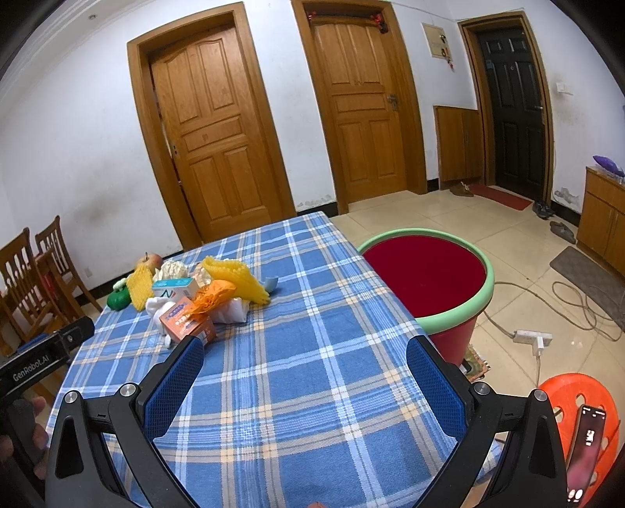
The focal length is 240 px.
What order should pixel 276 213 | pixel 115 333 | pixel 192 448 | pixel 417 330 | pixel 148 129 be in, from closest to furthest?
pixel 192 448 < pixel 417 330 < pixel 115 333 < pixel 148 129 < pixel 276 213

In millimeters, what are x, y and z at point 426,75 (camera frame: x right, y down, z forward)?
(1124, -1810, 1524)

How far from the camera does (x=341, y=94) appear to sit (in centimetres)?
170.2

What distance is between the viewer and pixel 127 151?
1.307 meters

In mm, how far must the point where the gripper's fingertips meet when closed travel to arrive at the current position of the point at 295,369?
104

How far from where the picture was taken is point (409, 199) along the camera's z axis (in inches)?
81.27

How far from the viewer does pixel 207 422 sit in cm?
17.3

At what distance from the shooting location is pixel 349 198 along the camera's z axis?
86.54 inches

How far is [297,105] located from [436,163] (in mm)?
1474

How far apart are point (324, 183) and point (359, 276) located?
67.01 inches

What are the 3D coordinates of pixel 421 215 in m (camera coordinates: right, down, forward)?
(0.899, -0.406, 1.735)

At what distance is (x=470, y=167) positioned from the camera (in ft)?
6.777

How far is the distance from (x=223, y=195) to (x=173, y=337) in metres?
1.947

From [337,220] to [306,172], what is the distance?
468mm

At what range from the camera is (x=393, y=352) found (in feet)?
0.674

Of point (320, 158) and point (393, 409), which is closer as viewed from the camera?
point (393, 409)

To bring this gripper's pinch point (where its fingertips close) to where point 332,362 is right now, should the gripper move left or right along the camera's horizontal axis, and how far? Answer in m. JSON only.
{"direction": "right", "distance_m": 0.022}

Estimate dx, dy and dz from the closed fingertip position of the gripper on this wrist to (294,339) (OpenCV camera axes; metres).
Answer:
(-0.015, 0.040, 0.118)

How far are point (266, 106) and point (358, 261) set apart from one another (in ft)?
5.431

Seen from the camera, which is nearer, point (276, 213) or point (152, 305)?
point (152, 305)

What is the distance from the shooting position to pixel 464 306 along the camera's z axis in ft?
0.778

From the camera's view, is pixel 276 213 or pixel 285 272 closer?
pixel 285 272

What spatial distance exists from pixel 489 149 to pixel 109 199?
3772 mm

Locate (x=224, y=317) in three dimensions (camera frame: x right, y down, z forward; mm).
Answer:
(-103, 61, 282)

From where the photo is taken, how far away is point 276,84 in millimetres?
1394

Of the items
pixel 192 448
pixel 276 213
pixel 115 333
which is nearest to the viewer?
pixel 192 448

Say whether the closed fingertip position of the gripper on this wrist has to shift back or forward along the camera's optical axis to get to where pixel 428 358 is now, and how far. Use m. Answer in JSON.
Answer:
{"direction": "back", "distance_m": 0.044}
